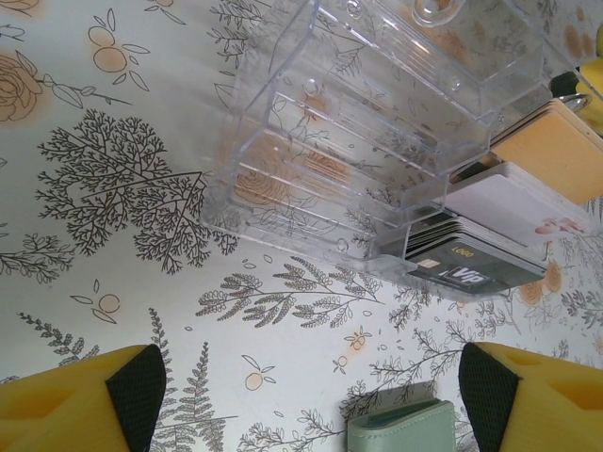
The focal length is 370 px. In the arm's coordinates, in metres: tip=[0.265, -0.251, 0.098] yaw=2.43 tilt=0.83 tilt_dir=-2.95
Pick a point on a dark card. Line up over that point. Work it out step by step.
Dark card: at (471, 269)
Where the gripper would land: (206, 331)
Gap right in the image ~ 0.142 m
Gap up in the image ~ 0.027 m
Image right, in the arm's axes = (cos(yaw), sin(yaw)) = (cos(2.43), sin(2.43)) = (-0.757, 0.653)
Image up, in the arm's axes = (-sin(yaw), cos(yaw)) = (-0.653, -0.757)
Move = gap right * image right + gap up * image up = 0.142 * (-0.757, 0.653) + 0.027 * (-0.653, -0.757) = (-0.125, 0.072) m
Target = tip + move = (0.265, -0.251) + (-0.125, 0.072) = (0.140, -0.179) m
Distance to move = sqrt((-0.125)**2 + 0.072**2) = 0.144 m
Lined up to begin with (within 0.02 m)? 0.144 >= 0.02, so no
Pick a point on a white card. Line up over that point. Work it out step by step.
White card: at (513, 202)
Where the gripper would land: (206, 331)
Gap right in the image ~ 0.130 m
Gap up in the image ~ 0.059 m
Image right, in the arm's axes = (cos(yaw), sin(yaw)) = (cos(2.43), sin(2.43)) = (-0.757, 0.653)
Image up, in the arm's axes = (-sin(yaw), cos(yaw)) = (-0.653, -0.757)
Move = gap right * image right + gap up * image up = 0.130 * (-0.757, 0.653) + 0.059 * (-0.653, -0.757) = (-0.137, 0.040) m
Target = tip + move = (0.265, -0.251) + (-0.137, 0.040) = (0.128, -0.211) m
Distance to move = sqrt((-0.137)**2 + 0.040**2) = 0.143 m
Lined up to begin with (within 0.02 m)? 0.143 >= 0.02, so no
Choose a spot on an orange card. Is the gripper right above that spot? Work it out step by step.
Orange card: at (551, 152)
Where the gripper would land: (206, 331)
Gap right in the image ~ 0.135 m
Gap up in the image ~ 0.081 m
Image right, in the arm's axes = (cos(yaw), sin(yaw)) = (cos(2.43), sin(2.43)) = (-0.757, 0.653)
Image up, in the arm's axes = (-sin(yaw), cos(yaw)) = (-0.653, -0.757)
Move = gap right * image right + gap up * image up = 0.135 * (-0.757, 0.653) + 0.081 * (-0.653, -0.757) = (-0.155, 0.027) m
Target = tip + move = (0.265, -0.251) + (-0.155, 0.027) = (0.110, -0.224) m
Distance to move = sqrt((-0.155)**2 + 0.027**2) = 0.157 m
Lined up (within 0.02 m)? 0.157 >= 0.02, so no
